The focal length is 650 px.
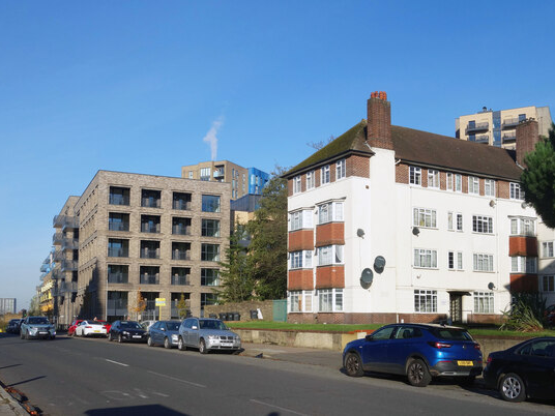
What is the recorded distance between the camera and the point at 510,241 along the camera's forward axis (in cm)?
4499

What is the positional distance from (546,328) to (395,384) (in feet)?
33.2

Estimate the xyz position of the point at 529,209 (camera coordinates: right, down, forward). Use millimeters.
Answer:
(17889, 110, 45756)

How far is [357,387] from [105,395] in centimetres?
565

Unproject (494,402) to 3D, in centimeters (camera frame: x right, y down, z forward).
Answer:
(438, 392, 1303)

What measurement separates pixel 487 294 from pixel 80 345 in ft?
86.8

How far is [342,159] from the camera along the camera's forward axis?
131 feet

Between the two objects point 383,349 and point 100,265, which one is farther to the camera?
point 100,265

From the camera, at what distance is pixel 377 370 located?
663 inches

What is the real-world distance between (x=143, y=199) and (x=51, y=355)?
50765mm

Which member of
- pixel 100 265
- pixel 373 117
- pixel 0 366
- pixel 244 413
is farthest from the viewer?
pixel 100 265

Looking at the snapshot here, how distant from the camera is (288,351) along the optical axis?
89.9 feet

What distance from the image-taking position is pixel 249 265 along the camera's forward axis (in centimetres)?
6026

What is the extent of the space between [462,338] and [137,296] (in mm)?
58841

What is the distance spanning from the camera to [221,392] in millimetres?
13516

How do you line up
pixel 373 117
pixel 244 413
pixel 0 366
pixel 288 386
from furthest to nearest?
pixel 373 117 → pixel 0 366 → pixel 288 386 → pixel 244 413

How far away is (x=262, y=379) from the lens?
16346 mm

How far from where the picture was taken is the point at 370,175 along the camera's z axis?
39.5 m

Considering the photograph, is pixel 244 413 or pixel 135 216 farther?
pixel 135 216

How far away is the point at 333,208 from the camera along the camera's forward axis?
39.4m

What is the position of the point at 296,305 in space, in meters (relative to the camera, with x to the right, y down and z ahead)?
(1.25, 6.35, 42.26)

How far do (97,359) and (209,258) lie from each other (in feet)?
181
